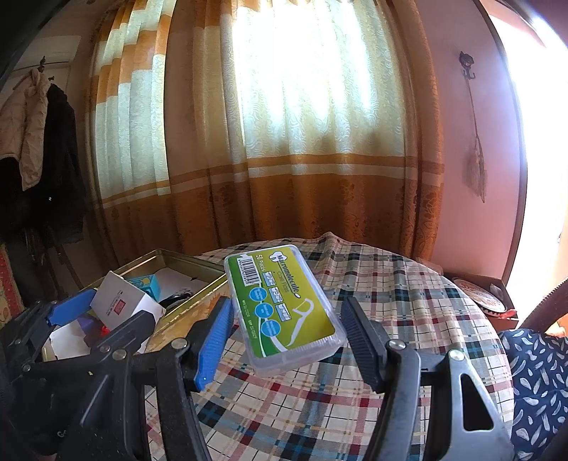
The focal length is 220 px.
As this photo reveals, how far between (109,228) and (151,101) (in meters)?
0.880

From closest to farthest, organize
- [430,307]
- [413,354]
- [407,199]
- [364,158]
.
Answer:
[413,354] → [430,307] → [407,199] → [364,158]

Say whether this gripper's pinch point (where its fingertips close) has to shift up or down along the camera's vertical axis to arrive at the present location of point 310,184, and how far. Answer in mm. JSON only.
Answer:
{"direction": "up", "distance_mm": 223}

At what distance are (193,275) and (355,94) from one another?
2.189 ft

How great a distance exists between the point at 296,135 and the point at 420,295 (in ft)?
1.821

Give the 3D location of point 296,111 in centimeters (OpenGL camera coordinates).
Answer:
(2.9, 40.8, -58.3)

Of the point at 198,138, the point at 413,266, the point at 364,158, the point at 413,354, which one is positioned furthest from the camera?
the point at 198,138

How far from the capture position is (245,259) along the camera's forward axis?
0.131 metres

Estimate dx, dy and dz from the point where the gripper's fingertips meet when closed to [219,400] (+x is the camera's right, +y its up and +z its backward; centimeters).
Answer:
(-6.3, -10.7, -2.7)

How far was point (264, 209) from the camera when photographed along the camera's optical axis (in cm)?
73.3

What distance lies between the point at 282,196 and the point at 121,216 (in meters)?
1.051

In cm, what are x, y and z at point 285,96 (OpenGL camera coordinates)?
(-0.5, 46.7, -57.7)

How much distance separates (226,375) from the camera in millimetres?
186

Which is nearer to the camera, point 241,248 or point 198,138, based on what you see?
point 241,248

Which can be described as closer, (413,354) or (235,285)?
(413,354)

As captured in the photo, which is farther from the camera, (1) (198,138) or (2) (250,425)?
(1) (198,138)

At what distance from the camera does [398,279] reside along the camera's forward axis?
29.7 centimetres

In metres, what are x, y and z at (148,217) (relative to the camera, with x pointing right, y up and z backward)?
(-0.701, 0.136, -0.942)

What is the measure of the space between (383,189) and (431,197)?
153 mm

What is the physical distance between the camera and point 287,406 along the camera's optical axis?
0.493ft

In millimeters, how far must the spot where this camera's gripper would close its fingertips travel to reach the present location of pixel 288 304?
18

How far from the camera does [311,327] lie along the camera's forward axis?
0.338ft

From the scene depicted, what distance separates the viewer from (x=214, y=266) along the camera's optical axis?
31.3 cm

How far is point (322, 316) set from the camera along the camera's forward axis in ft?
0.352

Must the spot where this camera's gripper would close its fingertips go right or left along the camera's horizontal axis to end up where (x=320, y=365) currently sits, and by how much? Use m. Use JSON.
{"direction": "right", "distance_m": 0.032}

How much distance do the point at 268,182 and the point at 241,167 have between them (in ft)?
0.365

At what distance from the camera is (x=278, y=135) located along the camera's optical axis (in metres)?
0.664
